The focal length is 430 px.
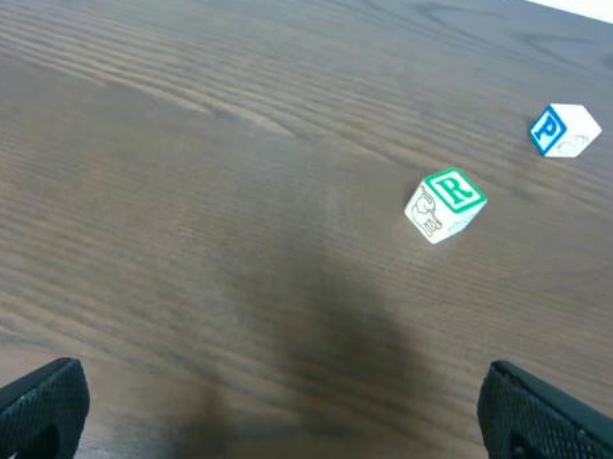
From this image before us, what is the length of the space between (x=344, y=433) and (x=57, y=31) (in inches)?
13.64

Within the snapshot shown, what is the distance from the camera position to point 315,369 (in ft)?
0.680

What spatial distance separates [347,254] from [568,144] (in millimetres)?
211

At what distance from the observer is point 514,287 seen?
0.263m

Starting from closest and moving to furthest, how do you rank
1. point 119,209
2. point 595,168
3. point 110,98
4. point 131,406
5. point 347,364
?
point 131,406 → point 347,364 → point 119,209 → point 110,98 → point 595,168

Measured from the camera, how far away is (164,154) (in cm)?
26.8

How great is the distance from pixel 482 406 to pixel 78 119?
10.94 inches

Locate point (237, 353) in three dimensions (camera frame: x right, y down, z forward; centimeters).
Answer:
(-3.3, 6.0, 20.4)

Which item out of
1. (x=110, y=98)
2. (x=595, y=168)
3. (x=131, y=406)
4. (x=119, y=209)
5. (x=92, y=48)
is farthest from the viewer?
(x=595, y=168)

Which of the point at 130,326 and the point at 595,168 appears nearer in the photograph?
the point at 130,326

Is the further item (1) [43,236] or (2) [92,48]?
(2) [92,48]

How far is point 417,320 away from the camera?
0.235 meters

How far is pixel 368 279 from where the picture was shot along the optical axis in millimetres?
244

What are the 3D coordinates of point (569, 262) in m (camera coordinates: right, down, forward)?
(0.169, 0.021, 0.285)

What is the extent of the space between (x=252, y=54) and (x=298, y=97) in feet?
0.200

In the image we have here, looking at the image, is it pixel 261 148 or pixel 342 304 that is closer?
pixel 342 304

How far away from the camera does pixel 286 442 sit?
0.186 m

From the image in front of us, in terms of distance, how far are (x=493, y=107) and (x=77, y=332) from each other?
1.160ft

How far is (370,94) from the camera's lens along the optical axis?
1.147 ft

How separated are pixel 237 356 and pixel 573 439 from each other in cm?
15.6

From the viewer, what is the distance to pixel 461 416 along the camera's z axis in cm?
21.0

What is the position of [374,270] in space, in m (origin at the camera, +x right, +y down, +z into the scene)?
(0.038, 0.024, 0.249)

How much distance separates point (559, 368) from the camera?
0.237m
